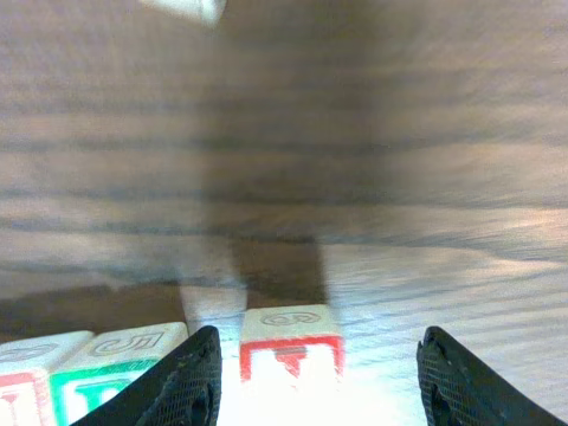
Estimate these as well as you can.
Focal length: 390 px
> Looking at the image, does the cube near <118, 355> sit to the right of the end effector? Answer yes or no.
no
